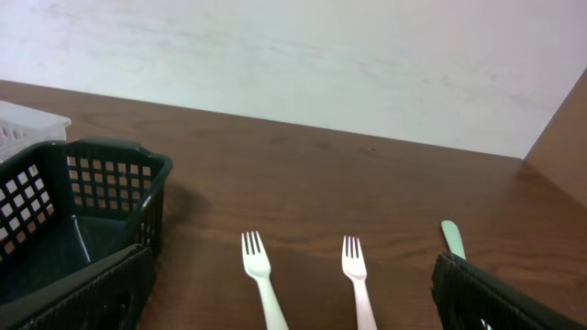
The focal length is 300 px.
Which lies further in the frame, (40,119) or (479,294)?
(40,119)

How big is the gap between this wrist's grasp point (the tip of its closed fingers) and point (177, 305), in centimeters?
20.5

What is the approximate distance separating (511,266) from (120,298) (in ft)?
1.41

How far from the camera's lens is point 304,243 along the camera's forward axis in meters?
0.34

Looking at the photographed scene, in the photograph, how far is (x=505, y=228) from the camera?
16.70 inches

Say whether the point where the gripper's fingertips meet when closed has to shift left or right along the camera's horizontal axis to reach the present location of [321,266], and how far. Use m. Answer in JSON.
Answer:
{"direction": "right", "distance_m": 0.033}

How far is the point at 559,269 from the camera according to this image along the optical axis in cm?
36.7

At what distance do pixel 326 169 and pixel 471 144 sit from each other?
0.38 metres

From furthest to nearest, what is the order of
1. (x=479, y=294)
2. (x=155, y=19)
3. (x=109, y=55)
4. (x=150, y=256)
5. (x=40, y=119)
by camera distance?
1. (x=109, y=55)
2. (x=155, y=19)
3. (x=40, y=119)
4. (x=150, y=256)
5. (x=479, y=294)

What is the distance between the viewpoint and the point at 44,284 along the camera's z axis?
248 mm

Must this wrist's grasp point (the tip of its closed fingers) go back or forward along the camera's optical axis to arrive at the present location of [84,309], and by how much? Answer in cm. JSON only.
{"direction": "back", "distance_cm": 2.9}

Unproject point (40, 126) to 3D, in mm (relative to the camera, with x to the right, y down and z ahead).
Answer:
(-260, -38, 307)

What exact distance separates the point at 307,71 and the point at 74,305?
1.818 ft

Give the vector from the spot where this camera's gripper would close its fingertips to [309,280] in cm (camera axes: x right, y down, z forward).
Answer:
(1.9, 8.2, 20.1)

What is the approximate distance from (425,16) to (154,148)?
1.674 ft

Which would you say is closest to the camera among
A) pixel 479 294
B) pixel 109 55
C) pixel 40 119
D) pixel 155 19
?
pixel 479 294

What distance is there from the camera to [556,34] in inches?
21.03

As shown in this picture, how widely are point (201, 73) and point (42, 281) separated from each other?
42.5cm

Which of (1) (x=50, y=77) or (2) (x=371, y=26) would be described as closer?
(2) (x=371, y=26)

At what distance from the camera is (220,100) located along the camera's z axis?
0.60 meters

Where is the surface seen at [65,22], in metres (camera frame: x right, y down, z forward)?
(-0.400, -0.251, 0.523)

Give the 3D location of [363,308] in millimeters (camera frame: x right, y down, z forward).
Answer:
(68, 136, 277)

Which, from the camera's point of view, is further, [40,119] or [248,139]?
[248,139]

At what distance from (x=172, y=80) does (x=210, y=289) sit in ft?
1.46

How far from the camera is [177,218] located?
1.121 feet

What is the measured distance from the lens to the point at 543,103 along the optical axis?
599mm

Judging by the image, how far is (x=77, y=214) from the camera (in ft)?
1.02
